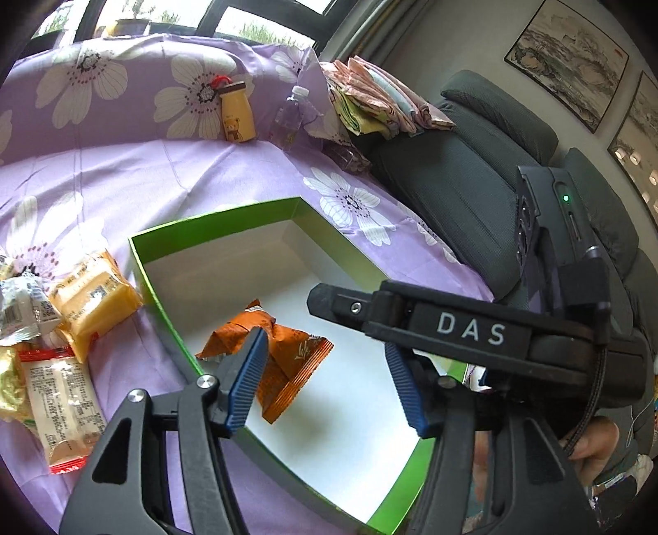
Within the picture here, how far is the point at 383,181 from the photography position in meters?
0.803

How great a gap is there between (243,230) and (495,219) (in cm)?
75.0

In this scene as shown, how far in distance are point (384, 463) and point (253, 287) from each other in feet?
0.738

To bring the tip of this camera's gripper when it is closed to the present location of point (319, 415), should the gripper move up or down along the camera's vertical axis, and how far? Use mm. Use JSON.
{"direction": "down", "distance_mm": 94}

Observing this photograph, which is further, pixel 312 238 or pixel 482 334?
pixel 312 238

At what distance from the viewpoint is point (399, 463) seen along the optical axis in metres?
0.190

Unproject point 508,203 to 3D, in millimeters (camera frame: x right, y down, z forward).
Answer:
(595, -220, 667)

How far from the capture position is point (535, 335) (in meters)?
0.054

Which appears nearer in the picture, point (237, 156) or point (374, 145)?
point (237, 156)

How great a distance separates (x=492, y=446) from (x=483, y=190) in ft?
2.774

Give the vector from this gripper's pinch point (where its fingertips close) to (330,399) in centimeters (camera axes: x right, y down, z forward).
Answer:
(0.1, 8.6, 8.2)

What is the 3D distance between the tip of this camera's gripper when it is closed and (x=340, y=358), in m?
0.133

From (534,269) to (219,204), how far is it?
0.349m

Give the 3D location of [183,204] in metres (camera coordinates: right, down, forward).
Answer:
(-0.185, -0.082, 0.274)

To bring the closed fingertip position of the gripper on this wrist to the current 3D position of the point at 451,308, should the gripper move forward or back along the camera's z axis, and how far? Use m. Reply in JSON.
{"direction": "back", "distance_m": 0.061}

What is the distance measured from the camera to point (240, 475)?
130mm

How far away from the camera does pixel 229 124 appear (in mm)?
449

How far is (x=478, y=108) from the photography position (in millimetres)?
735

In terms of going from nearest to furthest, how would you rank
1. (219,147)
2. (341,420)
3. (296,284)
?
(341,420) → (296,284) → (219,147)

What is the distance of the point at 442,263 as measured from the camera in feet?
1.958

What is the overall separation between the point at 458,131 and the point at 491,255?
0.491 m

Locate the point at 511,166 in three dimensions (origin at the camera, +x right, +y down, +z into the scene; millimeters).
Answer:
(667, -378, 687)

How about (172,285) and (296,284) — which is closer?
(172,285)

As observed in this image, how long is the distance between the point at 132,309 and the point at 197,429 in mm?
167

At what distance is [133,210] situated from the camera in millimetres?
233

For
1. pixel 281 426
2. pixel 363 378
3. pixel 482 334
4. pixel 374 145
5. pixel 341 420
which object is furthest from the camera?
pixel 374 145

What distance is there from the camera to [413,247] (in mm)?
555
